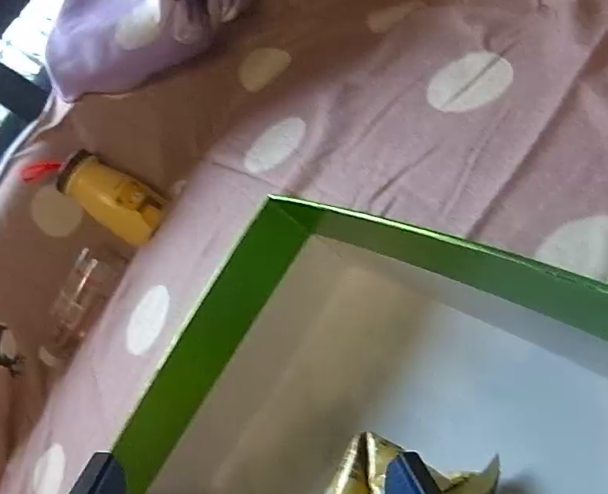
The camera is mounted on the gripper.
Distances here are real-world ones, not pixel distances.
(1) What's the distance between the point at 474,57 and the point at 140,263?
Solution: About 15.3 in.
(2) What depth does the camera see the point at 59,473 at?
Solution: About 15.9 in.
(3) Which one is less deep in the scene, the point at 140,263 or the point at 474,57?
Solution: The point at 474,57.
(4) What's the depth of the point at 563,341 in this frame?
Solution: About 6.7 in.
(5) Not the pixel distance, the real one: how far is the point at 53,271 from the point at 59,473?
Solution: About 10.3 in.
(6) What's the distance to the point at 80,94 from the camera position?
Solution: About 21.1 in.
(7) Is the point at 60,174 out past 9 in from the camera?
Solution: Yes.
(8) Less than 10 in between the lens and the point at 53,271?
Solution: No.
